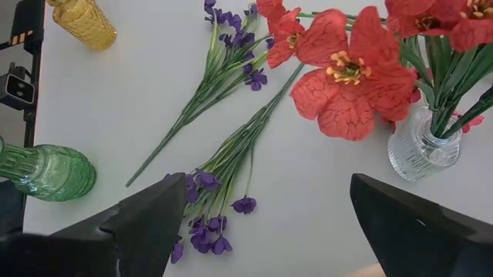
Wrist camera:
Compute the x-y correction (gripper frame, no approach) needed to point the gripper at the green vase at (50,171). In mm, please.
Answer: Move 252 mm to the left and 87 mm down.
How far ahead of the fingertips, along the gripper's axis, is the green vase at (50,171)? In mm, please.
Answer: Approximately 172 mm.
